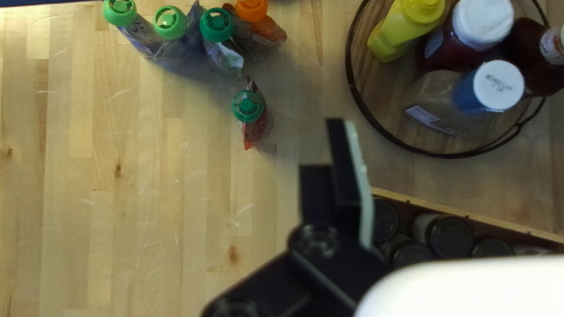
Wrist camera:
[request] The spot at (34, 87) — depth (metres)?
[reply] 0.680 m
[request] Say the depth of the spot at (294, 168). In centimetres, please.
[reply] 67.9 cm
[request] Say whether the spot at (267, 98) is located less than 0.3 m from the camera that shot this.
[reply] No
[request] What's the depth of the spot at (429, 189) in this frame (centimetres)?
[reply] 67.9 cm
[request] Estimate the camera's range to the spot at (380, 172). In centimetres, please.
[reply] 67.9 cm
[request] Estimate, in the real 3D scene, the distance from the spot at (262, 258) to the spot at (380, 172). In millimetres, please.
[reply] 178 mm
